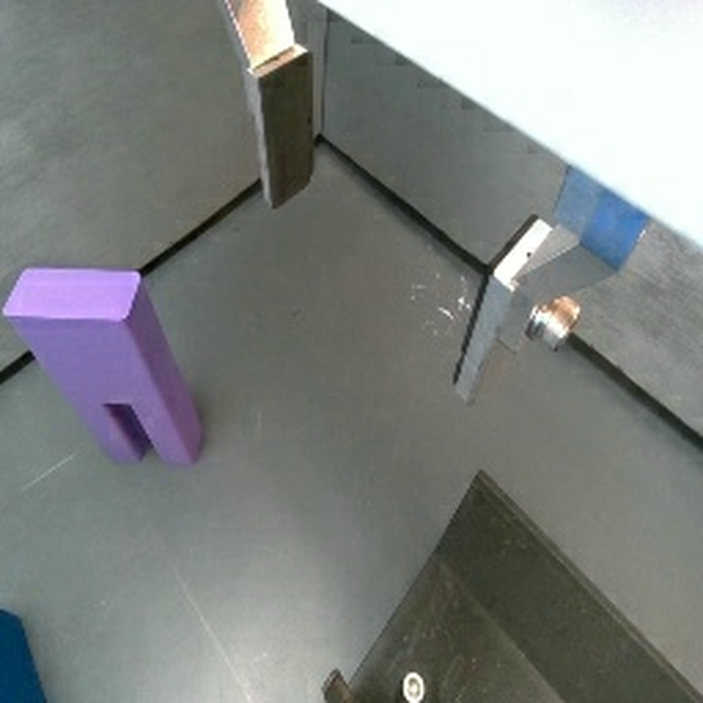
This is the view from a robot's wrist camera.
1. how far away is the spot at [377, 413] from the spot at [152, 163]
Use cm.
21.0 cm
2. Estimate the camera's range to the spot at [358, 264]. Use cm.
32.4 cm
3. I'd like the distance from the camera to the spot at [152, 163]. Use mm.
309 mm
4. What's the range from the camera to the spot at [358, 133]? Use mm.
365 mm
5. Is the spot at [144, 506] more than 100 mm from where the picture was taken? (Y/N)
Y
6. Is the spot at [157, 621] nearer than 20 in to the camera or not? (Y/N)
Y
